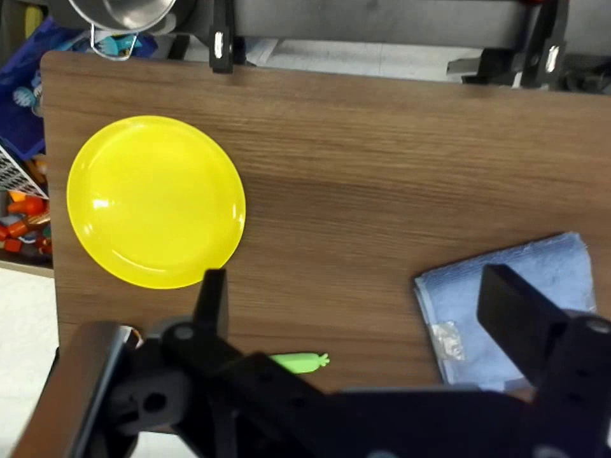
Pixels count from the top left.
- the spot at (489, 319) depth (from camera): 16.0 centimeters
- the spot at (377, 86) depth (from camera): 44.4 centimeters
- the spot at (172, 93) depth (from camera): 44.5 centimeters
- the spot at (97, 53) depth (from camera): 42.7 centimeters
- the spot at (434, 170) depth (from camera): 47.3 centimeters
